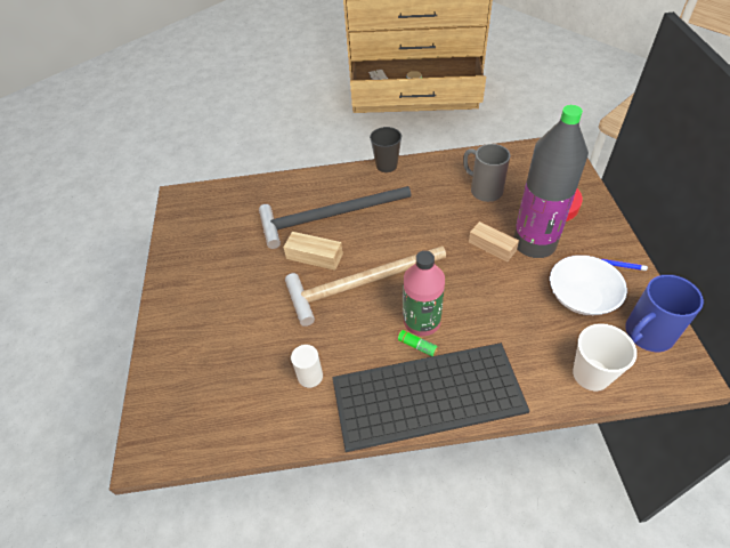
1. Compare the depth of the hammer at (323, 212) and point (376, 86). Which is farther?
Of the hammer at (323, 212) and point (376, 86), the more remote from the camera is point (376, 86).
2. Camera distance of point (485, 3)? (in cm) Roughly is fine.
Point (485, 3) is at a depth of 232 centimeters.
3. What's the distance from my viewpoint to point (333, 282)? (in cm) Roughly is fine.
Relative to the camera, point (333, 282) sits at a depth of 102 centimeters.
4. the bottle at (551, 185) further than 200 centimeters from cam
no
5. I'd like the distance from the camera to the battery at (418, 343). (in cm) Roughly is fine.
From the viewpoint of this photo, the battery at (418, 343) is 93 centimeters away.
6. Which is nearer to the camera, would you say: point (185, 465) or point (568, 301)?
Between point (185, 465) and point (568, 301), the one closer to the camera is point (185, 465).
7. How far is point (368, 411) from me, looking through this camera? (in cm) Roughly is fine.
The camera sees point (368, 411) at a depth of 86 centimeters.
